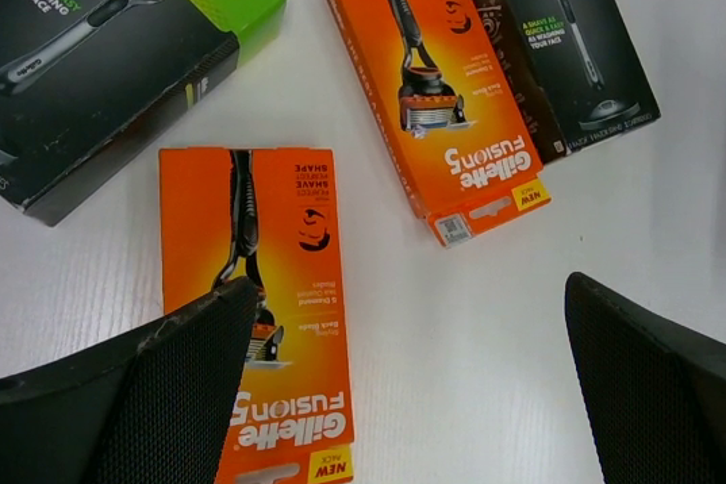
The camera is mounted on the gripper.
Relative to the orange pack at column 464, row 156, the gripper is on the left.
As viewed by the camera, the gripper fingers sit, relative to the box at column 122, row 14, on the right.
